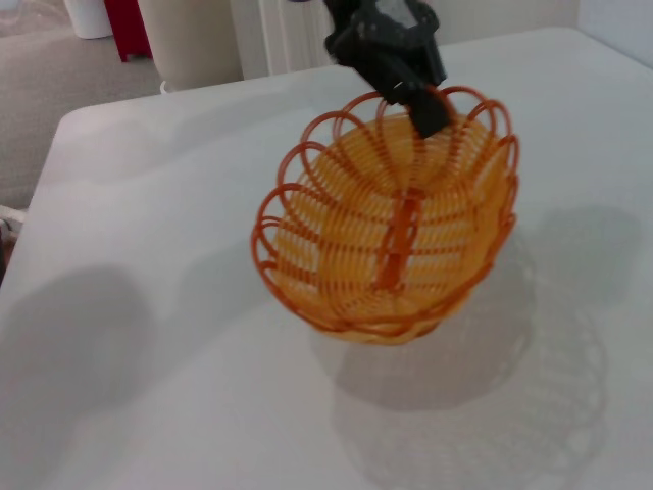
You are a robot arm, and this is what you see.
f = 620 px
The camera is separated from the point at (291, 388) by 32 centimetres.
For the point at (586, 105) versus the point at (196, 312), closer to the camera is the point at (196, 312).
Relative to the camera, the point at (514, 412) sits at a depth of 30 centimetres.
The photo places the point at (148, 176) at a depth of 53 centimetres.
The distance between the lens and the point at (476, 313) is 36 centimetres.
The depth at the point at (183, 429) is 31 centimetres.
